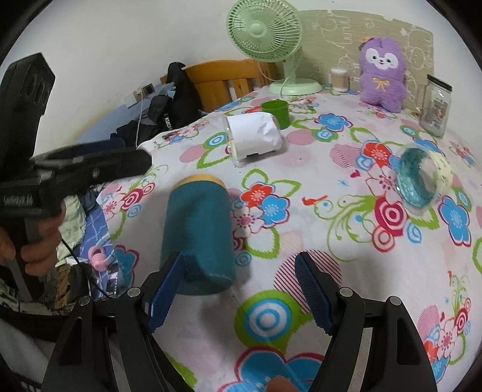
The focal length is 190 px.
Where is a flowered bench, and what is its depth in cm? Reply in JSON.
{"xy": [346, 241], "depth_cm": 15.8}
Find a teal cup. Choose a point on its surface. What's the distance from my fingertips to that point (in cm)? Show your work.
Where the fingertips would meet: at (241, 257), depth ≈ 12.9 cm
Teal cup: at (197, 235), depth ≈ 14.1 cm
Forward = object depth − fingertip depth = 14.1 − 12.9 = 1.2 cm
Right of the fingertips ≈ -3.4 cm
Down from the fingertips ≈ -1.4 cm
Straight-line distance = √(forward² + right² + down²) = √(1.2² + (-3.4)² + (-1.4)²) = 3.9 cm
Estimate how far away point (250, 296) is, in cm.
15.0
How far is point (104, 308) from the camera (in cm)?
6.0
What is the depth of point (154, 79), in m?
1.066
